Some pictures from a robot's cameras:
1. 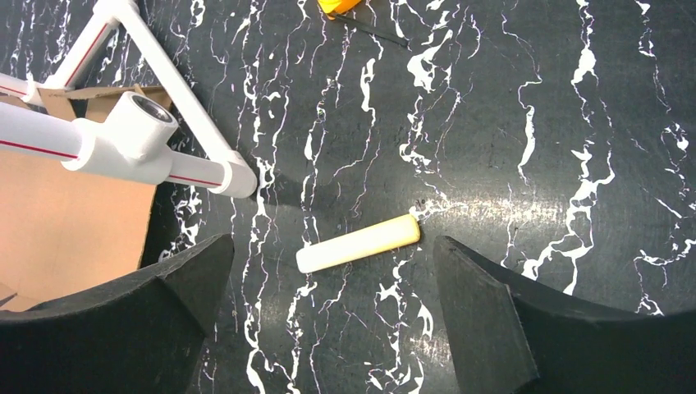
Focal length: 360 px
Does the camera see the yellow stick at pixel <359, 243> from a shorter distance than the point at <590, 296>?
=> No.
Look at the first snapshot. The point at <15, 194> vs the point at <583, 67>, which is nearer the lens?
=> The point at <583, 67>.
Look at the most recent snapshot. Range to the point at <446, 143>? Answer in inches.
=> That's 12.0 inches.
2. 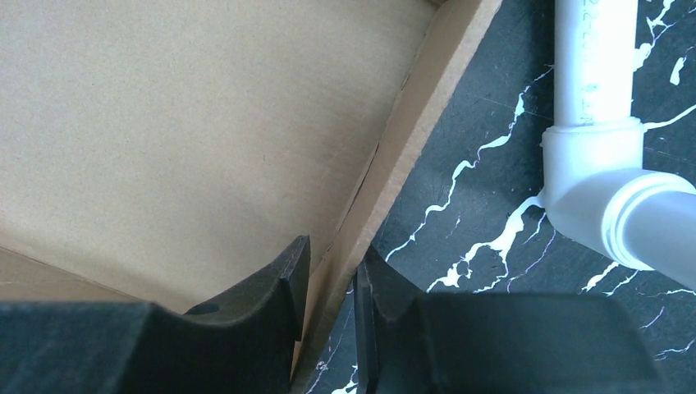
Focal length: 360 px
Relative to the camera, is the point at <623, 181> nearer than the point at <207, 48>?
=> Yes.
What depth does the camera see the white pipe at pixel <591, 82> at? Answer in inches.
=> Roughly 5.1 inches from the viewpoint.
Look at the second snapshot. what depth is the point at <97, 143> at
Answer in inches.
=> About 6.3 inches.
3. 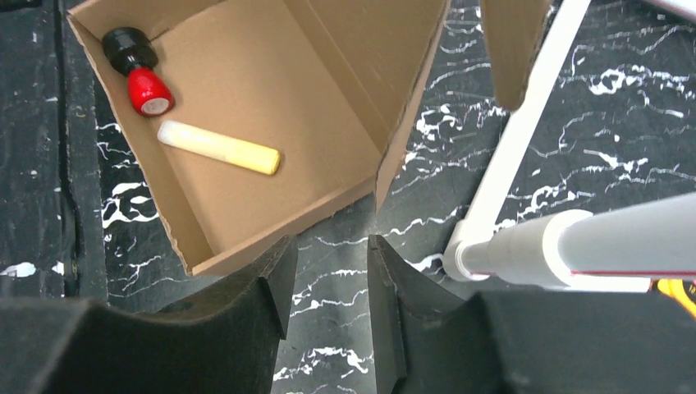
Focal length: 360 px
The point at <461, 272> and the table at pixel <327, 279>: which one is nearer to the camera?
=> The point at <461, 272> sits closer.
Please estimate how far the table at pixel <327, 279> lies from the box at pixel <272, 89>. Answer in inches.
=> I get 7.6 inches.
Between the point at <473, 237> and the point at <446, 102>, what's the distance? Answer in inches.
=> It's about 5.8 inches.
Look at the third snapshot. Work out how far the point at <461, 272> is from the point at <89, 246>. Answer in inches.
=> 13.0 inches or so.
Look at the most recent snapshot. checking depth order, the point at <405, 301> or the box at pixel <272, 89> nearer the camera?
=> That's the point at <405, 301>.
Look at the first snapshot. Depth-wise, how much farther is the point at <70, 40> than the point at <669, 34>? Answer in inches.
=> 12.7 inches behind.
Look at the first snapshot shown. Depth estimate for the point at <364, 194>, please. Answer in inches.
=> 12.9 inches.
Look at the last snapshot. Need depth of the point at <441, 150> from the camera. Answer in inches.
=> 13.7 inches or so.
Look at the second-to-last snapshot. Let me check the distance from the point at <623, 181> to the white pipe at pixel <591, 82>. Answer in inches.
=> That's roughly 1.5 inches.
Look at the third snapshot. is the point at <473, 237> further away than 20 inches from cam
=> No.
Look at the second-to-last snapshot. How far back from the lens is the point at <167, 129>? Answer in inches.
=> I'd estimate 6.2 inches.
